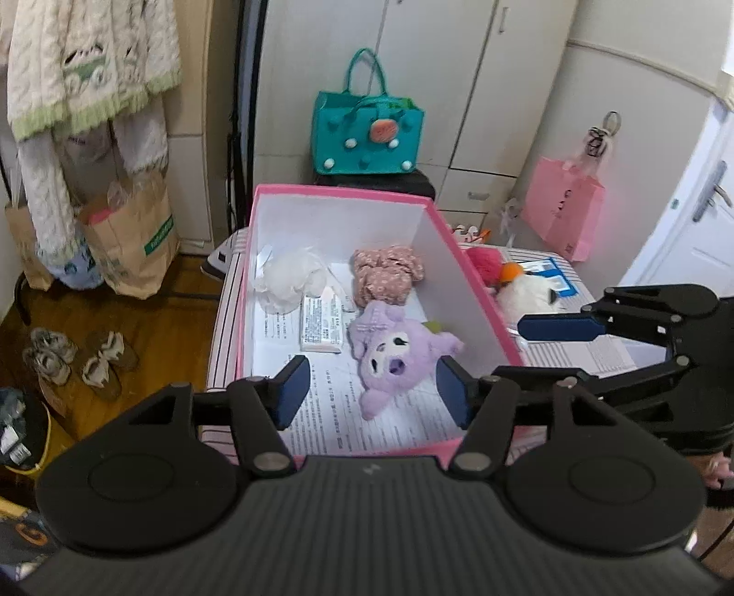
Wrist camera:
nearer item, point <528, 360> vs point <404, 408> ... point <404, 408>
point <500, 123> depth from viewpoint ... 1.11 m
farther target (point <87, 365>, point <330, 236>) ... point <87, 365>
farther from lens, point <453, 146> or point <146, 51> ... point <453, 146>
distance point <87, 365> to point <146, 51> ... 0.96 m
